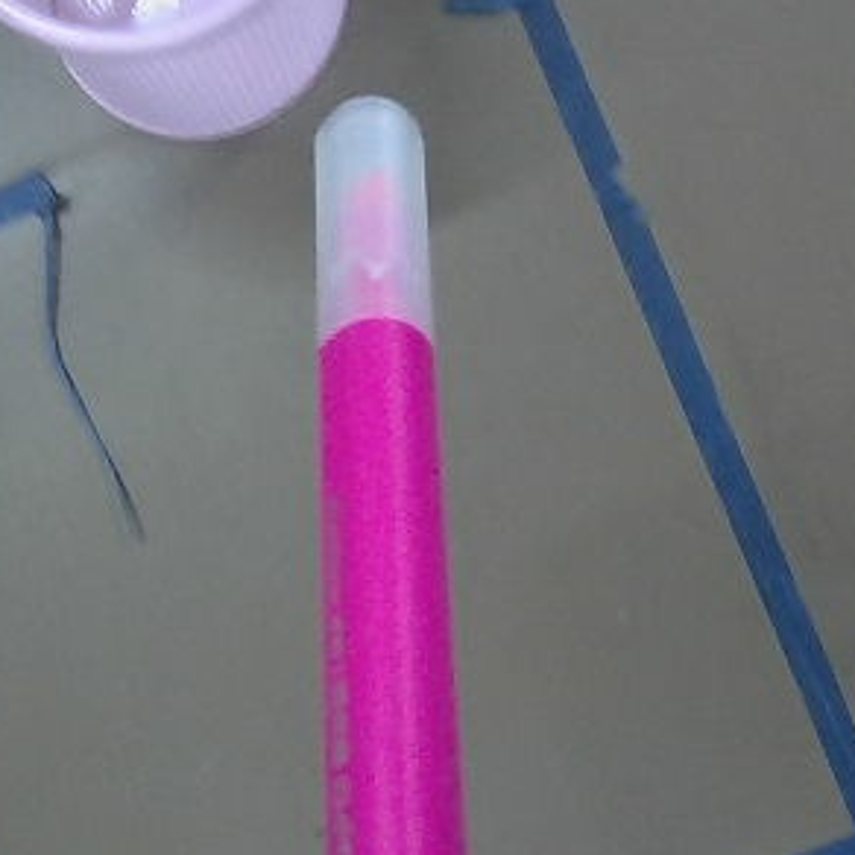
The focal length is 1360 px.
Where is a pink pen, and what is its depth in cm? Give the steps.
Location: (393, 636)
Edges: (325, 631), (451, 627)
Size in the image = √((451 − 325)² + (631 − 627)²) = 126 px
Physical size ≈ 1.5 cm
Depth = focal length × physical size / size in the image = 1360 × 1.5 / 126 = 16.2 cm
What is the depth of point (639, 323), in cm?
36.3
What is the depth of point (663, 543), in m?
0.365
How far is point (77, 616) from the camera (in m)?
0.379
